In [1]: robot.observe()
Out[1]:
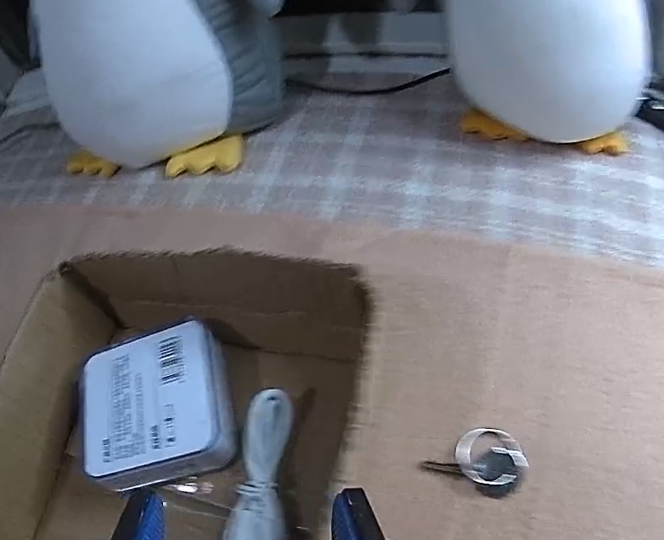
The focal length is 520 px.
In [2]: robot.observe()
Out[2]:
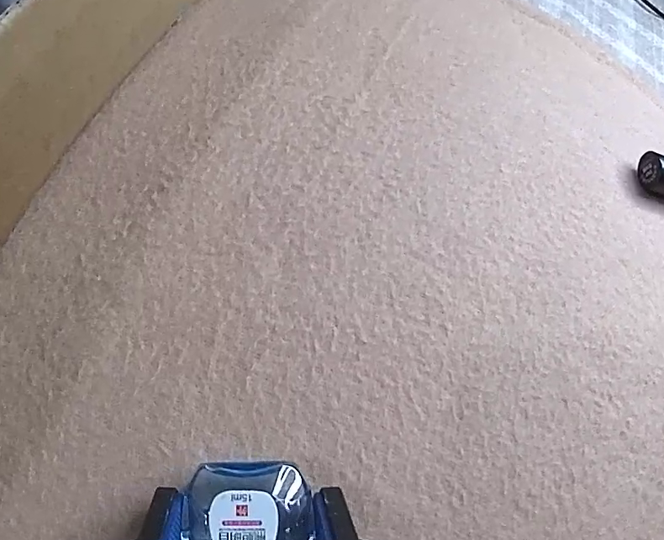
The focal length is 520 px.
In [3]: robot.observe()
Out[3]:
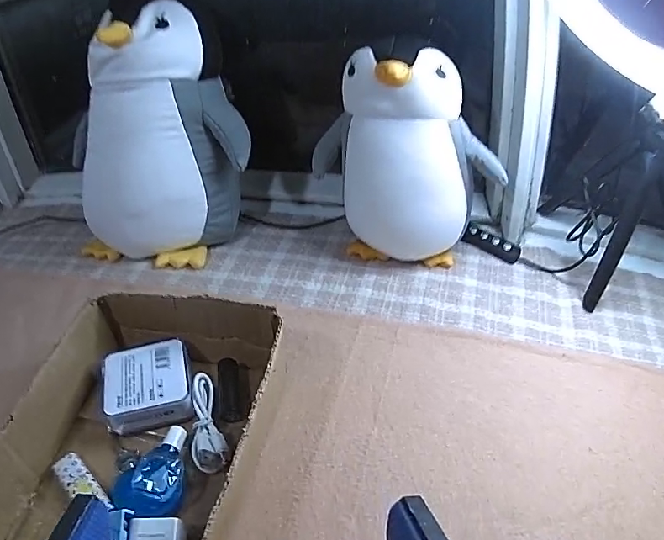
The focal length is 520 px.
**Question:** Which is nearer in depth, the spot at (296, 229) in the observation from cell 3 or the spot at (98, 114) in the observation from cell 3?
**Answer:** the spot at (98, 114) in the observation from cell 3

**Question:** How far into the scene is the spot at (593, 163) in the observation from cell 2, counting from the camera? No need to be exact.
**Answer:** ~0.19 m

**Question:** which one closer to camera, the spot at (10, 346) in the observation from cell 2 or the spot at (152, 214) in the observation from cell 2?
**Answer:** the spot at (10, 346) in the observation from cell 2

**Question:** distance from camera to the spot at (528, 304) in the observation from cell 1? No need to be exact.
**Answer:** ~0.24 m

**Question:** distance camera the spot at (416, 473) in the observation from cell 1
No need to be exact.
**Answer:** ~0.20 m

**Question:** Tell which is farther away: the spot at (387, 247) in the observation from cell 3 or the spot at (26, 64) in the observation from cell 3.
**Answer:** the spot at (26, 64) in the observation from cell 3

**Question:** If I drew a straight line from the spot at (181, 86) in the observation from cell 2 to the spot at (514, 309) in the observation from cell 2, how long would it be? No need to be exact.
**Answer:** ~0.13 m

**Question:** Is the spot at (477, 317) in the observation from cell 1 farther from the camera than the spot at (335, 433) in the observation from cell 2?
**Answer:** yep

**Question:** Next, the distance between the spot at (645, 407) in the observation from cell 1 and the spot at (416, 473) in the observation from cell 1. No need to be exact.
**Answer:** ~0.11 m

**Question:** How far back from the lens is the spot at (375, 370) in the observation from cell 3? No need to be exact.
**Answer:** ~0.41 m

